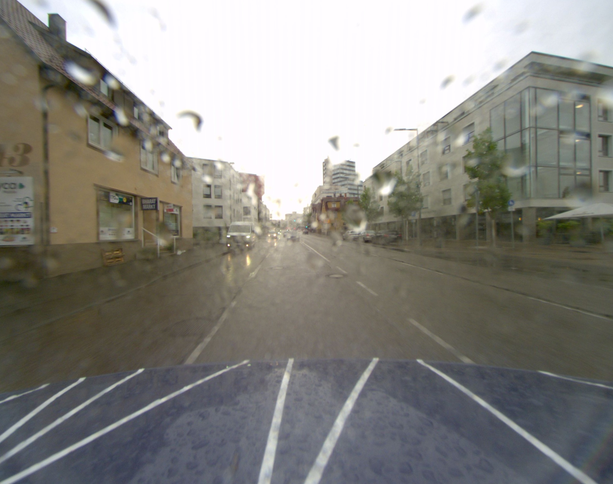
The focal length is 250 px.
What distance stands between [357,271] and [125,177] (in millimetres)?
11934

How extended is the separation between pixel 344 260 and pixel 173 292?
8.78 meters

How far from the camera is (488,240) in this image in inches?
973

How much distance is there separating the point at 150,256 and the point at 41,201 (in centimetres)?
546

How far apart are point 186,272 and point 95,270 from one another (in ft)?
11.7

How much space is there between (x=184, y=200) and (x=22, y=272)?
12012mm

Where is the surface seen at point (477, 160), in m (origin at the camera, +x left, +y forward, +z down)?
(-11.72, 17.84, -5.68)

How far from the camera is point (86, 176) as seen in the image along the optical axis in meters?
9.38

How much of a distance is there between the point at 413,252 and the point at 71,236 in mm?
18651

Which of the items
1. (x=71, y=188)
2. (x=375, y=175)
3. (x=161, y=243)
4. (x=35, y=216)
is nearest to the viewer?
(x=35, y=216)

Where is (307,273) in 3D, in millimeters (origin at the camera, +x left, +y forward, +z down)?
(3, 9810, 1206)

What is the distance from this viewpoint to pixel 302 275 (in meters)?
9.26

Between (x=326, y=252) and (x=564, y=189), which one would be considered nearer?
(x=326, y=252)

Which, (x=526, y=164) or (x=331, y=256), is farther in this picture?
(x=526, y=164)

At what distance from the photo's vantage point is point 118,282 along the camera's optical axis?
27.1 feet

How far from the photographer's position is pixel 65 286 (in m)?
7.58

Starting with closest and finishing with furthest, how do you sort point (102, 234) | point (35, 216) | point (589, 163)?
point (35, 216) → point (102, 234) → point (589, 163)

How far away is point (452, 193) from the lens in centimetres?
2936

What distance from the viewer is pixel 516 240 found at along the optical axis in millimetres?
25216

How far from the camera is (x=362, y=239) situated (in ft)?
101

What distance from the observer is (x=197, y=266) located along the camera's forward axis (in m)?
12.1

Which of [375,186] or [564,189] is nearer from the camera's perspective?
[564,189]

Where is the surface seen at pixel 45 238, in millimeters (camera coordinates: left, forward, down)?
(8534, 7639, -97)
